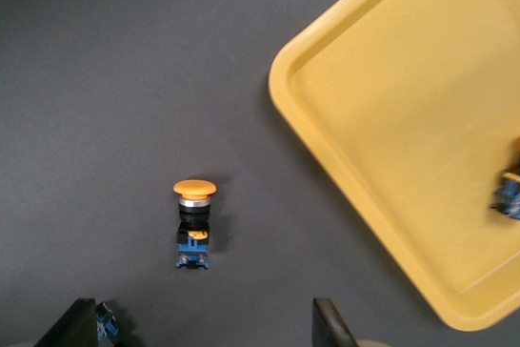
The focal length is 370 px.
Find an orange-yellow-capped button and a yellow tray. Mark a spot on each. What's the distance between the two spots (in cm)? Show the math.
Orange-yellow-capped button: pixel (192, 189), depth ~ 33.1 cm
Yellow tray: pixel (400, 89), depth ~ 33.7 cm
Offset across the image ~ 21.1 cm
Depth offset = 33.7 - 33.1 = 0.6 cm
Straight-line distance = sqrt(offset across the image**2 + depth offset**2) = sqrt(21.1**2 + 0.6**2) = 21.1 cm
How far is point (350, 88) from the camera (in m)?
0.34
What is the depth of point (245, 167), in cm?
35.6
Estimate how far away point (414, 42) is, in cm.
32.8
